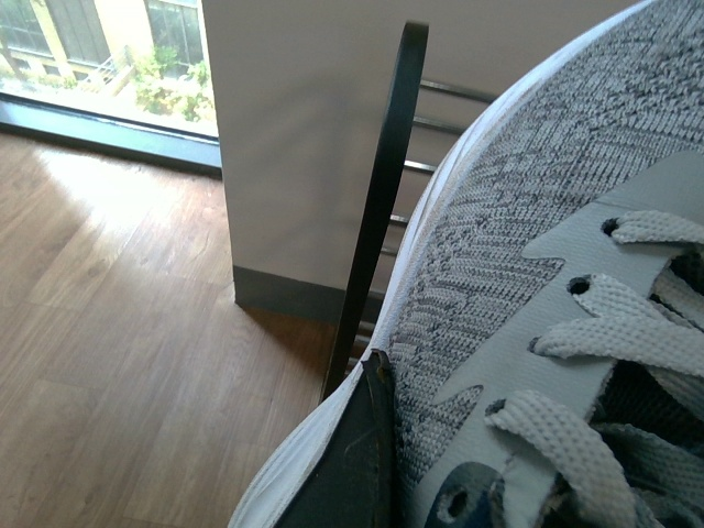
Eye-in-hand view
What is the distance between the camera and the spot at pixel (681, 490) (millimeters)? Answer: 70 millimeters
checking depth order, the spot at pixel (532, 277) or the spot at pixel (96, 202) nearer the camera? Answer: the spot at pixel (532, 277)
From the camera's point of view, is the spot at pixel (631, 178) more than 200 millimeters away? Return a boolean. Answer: false
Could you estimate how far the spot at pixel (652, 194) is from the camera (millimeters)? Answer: 78 millimeters
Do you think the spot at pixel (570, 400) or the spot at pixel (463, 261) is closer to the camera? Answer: the spot at pixel (570, 400)
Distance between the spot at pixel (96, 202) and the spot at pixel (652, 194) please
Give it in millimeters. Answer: 1003 millimeters
